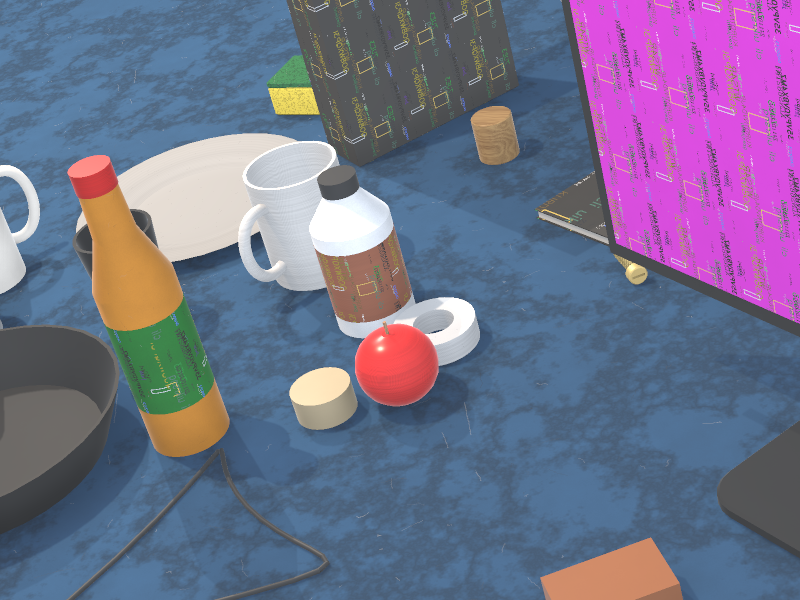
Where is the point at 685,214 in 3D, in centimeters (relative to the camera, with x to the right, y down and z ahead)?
(18.0, -5.4, 101.8)

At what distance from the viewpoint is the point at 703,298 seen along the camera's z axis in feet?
3.93

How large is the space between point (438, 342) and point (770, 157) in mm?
351

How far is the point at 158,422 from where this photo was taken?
1.17 metres

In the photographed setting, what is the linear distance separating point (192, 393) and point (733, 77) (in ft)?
1.52

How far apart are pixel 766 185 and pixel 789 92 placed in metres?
0.07

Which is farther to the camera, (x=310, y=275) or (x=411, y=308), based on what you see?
(x=310, y=275)

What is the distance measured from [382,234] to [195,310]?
8.56 inches

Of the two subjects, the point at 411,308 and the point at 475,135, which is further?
the point at 475,135

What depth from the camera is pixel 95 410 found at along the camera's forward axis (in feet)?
4.13

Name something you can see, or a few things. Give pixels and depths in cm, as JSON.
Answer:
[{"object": "cylinder", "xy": [495, 135], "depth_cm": 143.1}]

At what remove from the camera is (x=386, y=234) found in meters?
1.23

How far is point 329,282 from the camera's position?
1247 millimetres

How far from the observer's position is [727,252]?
3.283 feet

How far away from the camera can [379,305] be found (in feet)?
4.09

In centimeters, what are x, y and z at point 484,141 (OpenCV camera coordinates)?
(7.5, -14.1, 143.7)

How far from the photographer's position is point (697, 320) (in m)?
1.18
